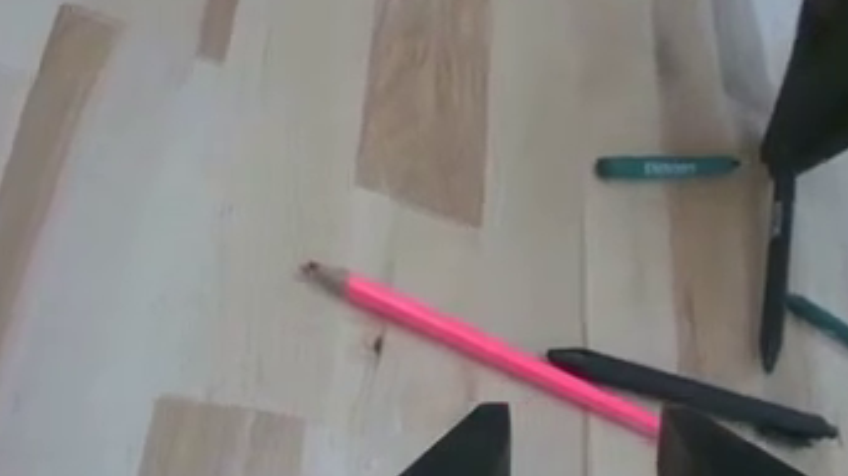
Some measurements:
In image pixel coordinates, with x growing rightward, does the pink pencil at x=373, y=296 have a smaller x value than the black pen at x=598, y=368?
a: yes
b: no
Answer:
a
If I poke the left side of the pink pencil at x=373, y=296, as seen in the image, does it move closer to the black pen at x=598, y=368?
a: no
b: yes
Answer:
b
